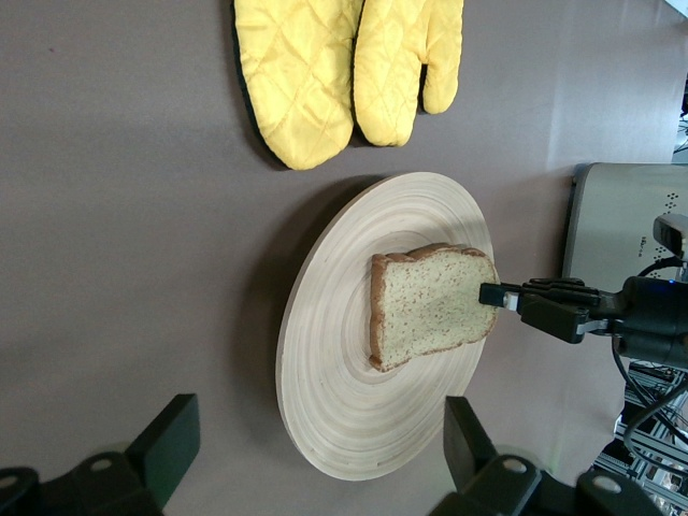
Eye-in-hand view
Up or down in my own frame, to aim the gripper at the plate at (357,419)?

It's down.

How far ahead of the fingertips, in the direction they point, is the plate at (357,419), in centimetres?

About 22.7 centimetres along the axis.

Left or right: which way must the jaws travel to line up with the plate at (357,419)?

Should be right.

